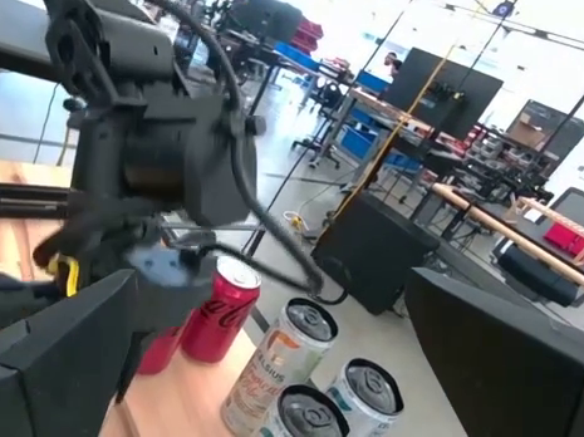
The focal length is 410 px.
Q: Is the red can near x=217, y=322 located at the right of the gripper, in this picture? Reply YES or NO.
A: NO
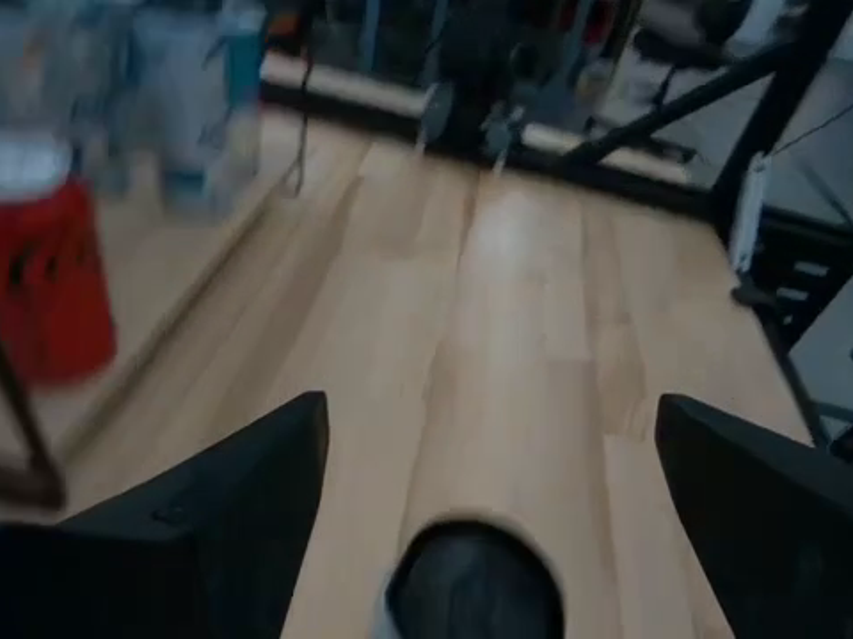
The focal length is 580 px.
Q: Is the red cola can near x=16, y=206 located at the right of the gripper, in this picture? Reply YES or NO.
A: NO
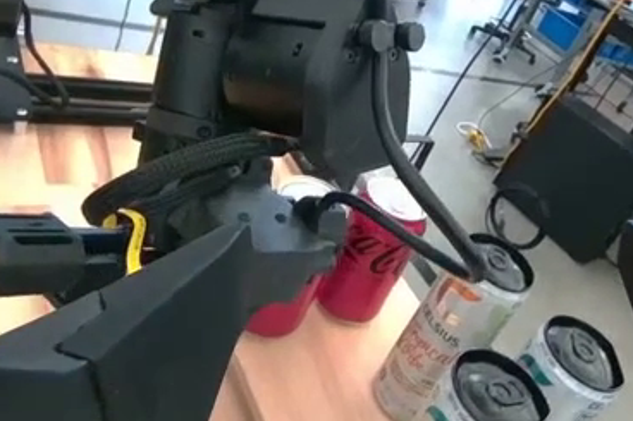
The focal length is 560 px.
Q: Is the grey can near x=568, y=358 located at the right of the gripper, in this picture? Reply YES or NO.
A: YES
